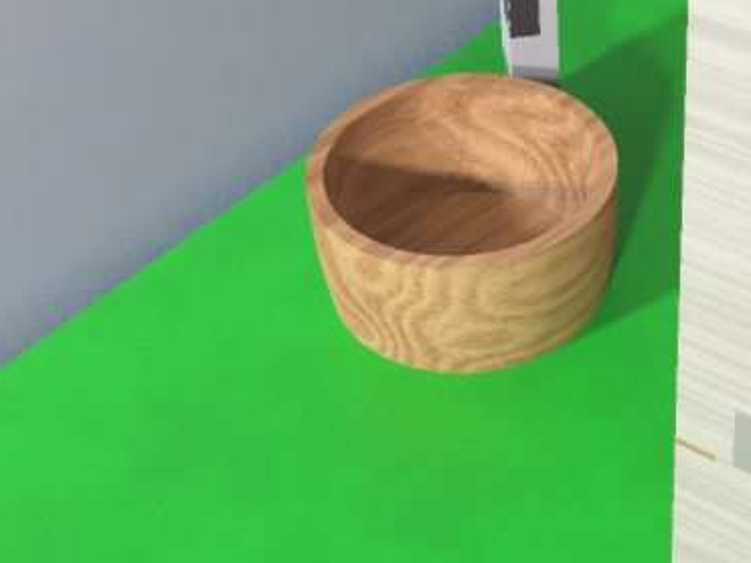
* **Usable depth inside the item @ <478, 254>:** 0.036 m
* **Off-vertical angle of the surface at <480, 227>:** 90°
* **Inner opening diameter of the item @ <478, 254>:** 0.071 m
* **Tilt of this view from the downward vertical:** 48°
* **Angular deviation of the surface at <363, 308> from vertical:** 5°
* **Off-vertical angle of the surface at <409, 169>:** 5°
